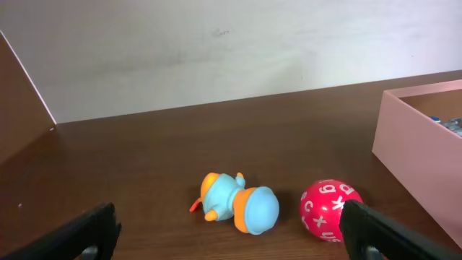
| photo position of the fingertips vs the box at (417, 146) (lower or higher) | Lower |
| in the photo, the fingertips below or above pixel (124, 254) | Above |
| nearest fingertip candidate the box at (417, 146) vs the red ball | The red ball |
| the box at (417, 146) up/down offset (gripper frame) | Down 5.9 cm |
